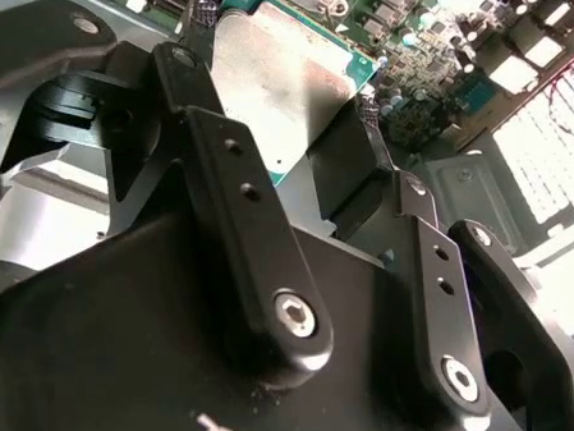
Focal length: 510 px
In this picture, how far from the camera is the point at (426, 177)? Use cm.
roughly 32.0 cm
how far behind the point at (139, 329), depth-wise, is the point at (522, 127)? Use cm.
roughly 24.2 cm
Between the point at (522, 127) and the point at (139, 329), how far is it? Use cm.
roughly 29.6 cm
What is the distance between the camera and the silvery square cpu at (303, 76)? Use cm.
roughly 15.2 cm
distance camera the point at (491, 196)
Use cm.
roughly 29.4 cm
